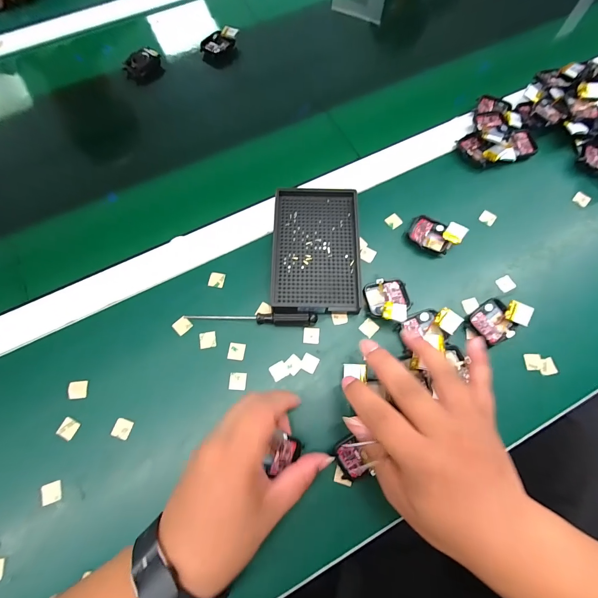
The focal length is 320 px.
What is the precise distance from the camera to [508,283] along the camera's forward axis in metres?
0.337

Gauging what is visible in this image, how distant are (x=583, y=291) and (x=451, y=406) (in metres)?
0.248

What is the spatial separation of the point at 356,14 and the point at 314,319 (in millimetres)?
768

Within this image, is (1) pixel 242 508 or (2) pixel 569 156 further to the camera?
(2) pixel 569 156

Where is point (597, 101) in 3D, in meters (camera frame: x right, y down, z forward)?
(0.360, -0.238, 0.382)

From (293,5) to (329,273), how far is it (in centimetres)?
71.4

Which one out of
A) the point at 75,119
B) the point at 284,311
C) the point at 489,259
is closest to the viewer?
the point at 284,311

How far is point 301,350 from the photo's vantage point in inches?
12.38

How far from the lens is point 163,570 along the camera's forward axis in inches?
7.64

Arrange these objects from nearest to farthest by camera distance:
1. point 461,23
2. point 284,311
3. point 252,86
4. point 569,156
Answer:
point 284,311
point 569,156
point 252,86
point 461,23

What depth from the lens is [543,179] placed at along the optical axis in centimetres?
38.2

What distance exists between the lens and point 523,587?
208mm

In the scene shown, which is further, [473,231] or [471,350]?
[473,231]

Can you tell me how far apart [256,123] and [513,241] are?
0.468 meters

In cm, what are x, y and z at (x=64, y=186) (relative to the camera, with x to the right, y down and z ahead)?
(-104.0, -50.0, 140.6)

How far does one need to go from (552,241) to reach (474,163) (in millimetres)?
127

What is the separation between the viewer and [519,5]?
107.4 centimetres

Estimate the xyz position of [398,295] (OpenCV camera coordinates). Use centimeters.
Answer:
(10.2, -0.4, 32.5)

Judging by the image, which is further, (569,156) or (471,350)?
(569,156)

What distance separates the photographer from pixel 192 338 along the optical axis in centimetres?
31.9

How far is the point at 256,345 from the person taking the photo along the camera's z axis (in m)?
0.316

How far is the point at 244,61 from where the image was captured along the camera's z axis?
50.7 cm

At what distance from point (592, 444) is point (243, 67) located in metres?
0.659
